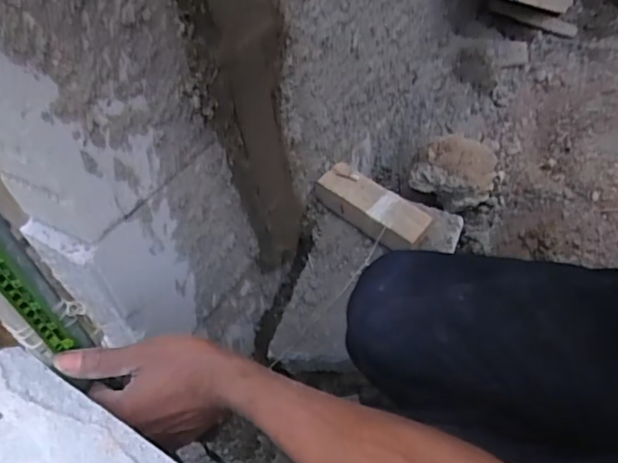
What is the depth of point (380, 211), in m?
0.79
